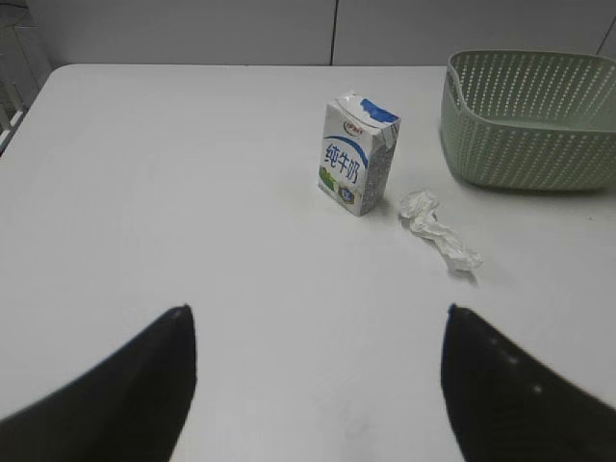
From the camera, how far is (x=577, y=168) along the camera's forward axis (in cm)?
43.8

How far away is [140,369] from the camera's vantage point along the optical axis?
3.44 inches

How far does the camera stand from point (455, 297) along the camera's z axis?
0.385 m

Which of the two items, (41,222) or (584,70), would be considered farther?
(584,70)

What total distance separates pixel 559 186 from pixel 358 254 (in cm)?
21.5

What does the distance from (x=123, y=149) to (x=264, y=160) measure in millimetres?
152

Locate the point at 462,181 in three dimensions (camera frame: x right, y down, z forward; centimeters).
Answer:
(16.1, -3.5, 49.4)

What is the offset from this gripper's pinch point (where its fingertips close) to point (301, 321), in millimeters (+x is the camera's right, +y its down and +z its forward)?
(-7, 50, 243)

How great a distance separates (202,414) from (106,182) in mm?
262

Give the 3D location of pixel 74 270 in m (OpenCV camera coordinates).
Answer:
(-0.193, 0.046, 0.394)

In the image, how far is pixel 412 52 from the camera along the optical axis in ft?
2.271

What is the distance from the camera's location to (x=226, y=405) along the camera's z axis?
12.62 inches

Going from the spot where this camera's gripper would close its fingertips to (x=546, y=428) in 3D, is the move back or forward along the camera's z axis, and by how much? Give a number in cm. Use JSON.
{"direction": "back", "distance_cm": 4.8}

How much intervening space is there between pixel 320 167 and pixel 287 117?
136 mm

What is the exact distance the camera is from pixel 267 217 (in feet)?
1.459

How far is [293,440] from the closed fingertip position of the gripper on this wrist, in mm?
218

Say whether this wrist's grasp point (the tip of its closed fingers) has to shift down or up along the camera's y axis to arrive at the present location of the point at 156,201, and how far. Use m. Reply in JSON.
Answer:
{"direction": "up", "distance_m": 0.045}

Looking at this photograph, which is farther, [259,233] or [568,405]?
[259,233]

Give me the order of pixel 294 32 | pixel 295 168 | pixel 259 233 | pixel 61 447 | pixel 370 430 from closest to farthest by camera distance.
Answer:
pixel 61 447 < pixel 370 430 < pixel 259 233 < pixel 295 168 < pixel 294 32

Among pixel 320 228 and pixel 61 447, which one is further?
pixel 320 228

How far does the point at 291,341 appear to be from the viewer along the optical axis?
1.156 ft

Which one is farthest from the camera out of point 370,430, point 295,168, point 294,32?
point 294,32

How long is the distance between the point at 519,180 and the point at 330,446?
306mm

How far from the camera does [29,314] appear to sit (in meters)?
0.365

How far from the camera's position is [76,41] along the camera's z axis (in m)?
0.643

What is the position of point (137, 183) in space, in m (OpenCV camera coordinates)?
(-0.170, -0.032, 0.473)

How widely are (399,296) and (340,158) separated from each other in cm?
13.2
